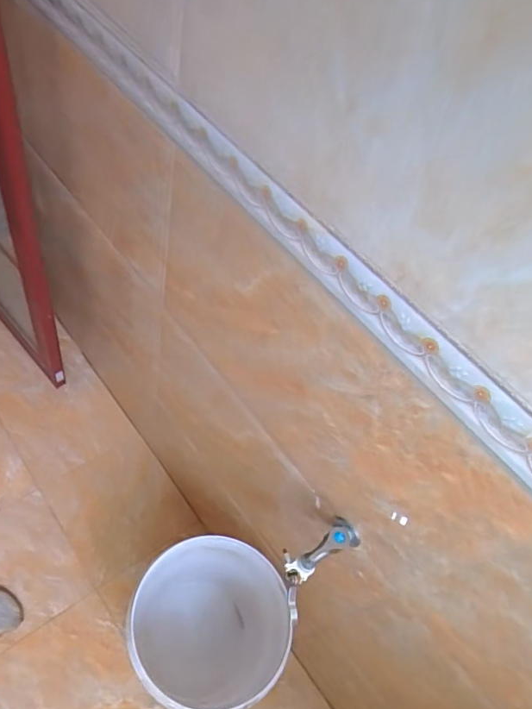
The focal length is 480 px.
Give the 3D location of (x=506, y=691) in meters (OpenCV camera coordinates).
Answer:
(0.276, 0.387, 0.543)

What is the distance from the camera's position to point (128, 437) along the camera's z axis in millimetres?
1272

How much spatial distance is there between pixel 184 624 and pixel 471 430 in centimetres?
89.1

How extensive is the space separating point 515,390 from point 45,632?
106.2cm

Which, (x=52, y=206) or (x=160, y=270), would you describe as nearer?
(x=160, y=270)

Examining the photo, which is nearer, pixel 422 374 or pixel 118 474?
pixel 422 374

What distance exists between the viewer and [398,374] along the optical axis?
484mm

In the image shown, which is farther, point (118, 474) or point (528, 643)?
point (118, 474)

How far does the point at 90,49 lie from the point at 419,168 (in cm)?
56.8

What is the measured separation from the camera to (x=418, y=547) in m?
0.573

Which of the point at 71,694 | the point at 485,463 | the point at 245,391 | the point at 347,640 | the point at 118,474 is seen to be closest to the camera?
the point at 485,463

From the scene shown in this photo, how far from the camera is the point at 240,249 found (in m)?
0.607

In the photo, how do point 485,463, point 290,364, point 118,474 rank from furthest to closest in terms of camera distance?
point 118,474 → point 290,364 → point 485,463

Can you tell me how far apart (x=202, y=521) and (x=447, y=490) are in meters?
0.803

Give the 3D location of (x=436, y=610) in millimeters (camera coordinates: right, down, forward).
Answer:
(207, 311, 578)

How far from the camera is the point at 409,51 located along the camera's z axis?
43.1cm

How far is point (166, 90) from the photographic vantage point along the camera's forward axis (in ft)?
1.964

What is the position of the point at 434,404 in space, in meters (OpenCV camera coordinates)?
(0.158, 0.049, 0.464)

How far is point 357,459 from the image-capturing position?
0.591 metres

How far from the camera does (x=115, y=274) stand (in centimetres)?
97.6

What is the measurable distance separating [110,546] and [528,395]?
102.6 cm

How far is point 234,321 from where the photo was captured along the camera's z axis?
26.83 inches

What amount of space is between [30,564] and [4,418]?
15.77 inches
